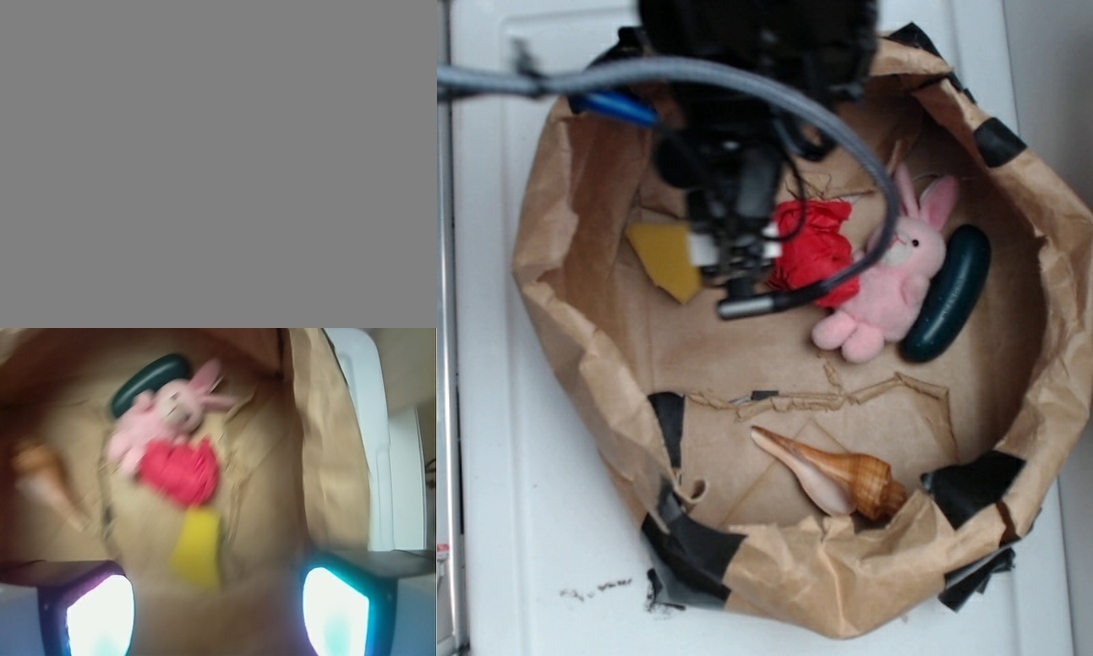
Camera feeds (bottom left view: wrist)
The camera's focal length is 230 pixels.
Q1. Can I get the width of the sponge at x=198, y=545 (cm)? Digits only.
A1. 3.2

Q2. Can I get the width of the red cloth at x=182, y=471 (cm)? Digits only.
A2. 5.5

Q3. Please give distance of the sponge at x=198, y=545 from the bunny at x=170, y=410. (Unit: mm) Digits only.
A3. 98

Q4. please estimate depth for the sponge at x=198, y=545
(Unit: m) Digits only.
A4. 0.164

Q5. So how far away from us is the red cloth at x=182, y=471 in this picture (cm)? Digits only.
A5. 14.6

